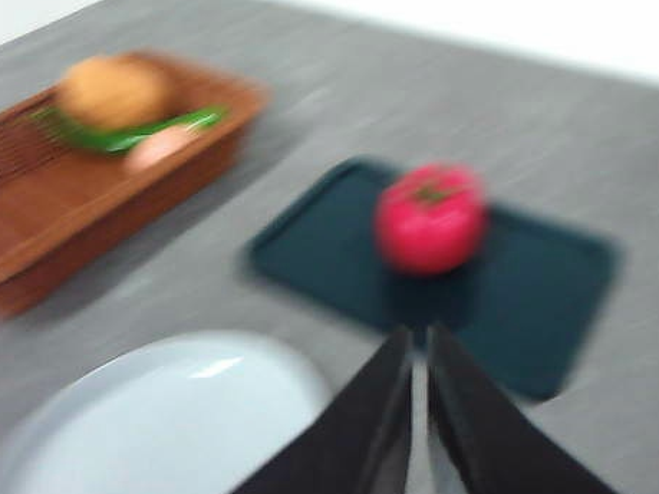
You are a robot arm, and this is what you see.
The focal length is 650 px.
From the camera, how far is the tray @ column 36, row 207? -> That's 55.8 cm.
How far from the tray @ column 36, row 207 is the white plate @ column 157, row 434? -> Just about 27.1 cm.
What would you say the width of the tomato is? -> I'd put it at 8.3 cm.
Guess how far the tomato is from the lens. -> Roughly 45.5 cm from the viewpoint.
